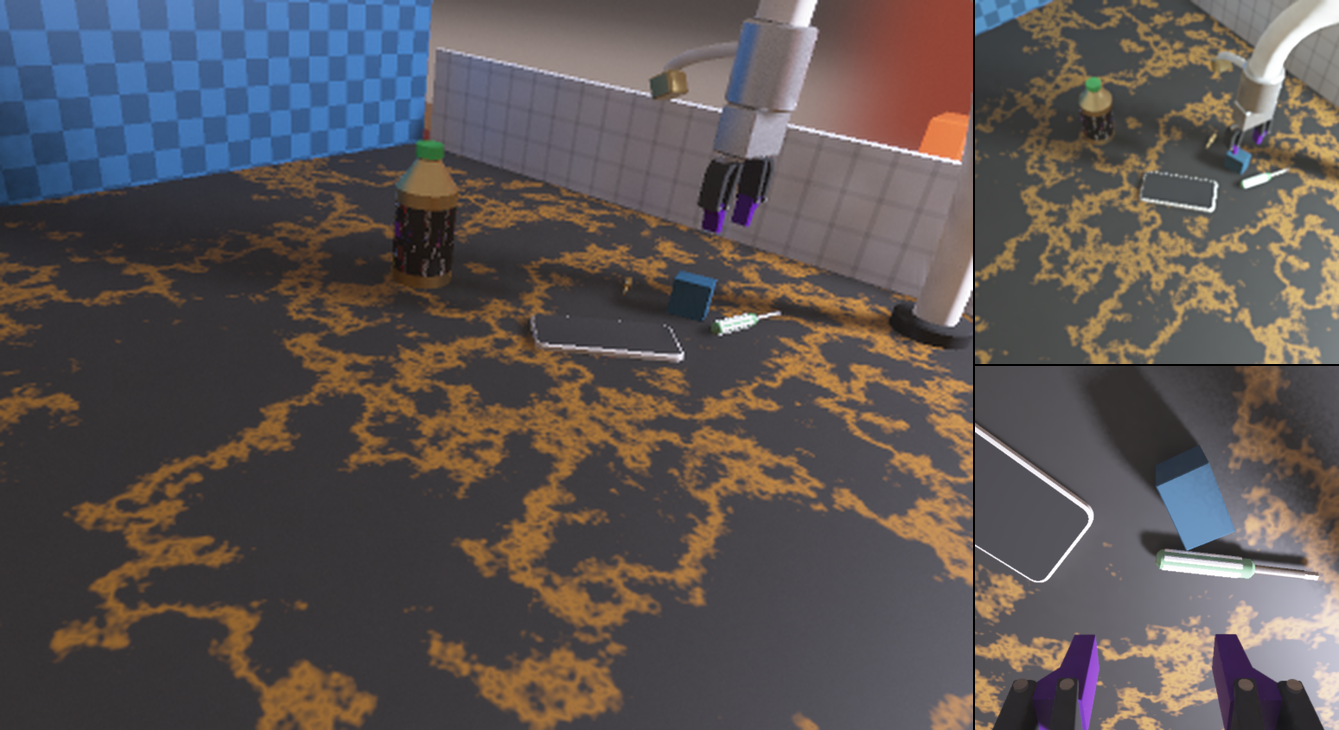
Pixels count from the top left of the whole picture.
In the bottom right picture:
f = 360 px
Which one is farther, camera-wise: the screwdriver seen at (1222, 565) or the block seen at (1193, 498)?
screwdriver

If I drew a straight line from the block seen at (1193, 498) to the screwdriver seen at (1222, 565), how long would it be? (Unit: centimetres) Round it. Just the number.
7

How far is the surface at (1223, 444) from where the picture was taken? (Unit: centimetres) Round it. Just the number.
22

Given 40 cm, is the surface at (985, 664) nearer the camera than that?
Yes.

